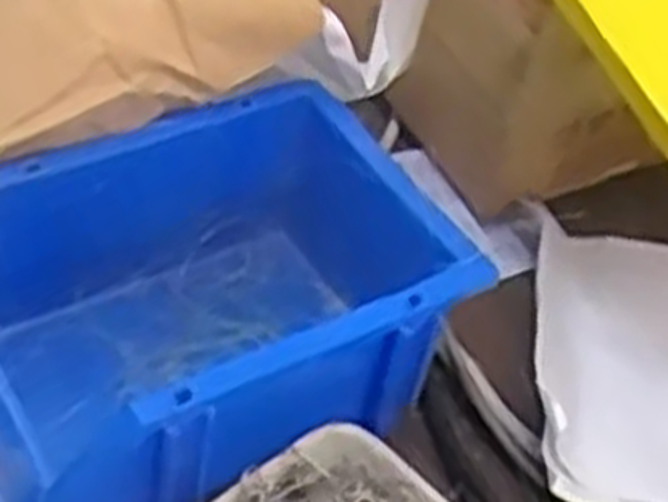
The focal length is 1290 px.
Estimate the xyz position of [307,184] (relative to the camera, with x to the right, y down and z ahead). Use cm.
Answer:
(-1.1, -2.6, 51.5)

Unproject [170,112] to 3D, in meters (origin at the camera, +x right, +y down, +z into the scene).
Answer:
(-0.062, -0.053, 0.484)

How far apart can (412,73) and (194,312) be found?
0.503 ft

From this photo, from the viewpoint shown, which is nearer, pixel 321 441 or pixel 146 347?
pixel 321 441

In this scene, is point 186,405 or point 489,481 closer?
point 186,405

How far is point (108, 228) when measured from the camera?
0.490 metres

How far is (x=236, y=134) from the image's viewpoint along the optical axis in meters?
0.495

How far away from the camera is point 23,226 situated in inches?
18.28

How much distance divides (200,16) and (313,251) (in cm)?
11.7

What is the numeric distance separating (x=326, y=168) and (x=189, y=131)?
57 mm

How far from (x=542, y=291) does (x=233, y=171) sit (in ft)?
0.438

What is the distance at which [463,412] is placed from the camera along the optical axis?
0.500 m

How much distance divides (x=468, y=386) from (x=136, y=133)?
15.8 centimetres

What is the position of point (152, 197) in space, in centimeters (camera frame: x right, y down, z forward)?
(-7.0, -2.0, 49.4)

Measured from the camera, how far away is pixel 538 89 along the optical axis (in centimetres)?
51.5

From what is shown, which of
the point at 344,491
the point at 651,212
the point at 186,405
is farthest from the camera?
the point at 651,212

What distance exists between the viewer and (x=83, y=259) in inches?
19.35

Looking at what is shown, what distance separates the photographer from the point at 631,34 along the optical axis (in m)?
0.457

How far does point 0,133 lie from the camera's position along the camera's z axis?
1.479 feet

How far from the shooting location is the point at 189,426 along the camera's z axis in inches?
15.85

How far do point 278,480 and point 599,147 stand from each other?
0.218 meters

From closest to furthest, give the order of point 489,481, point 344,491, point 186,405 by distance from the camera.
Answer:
point 186,405
point 344,491
point 489,481

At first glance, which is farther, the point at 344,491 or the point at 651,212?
the point at 651,212
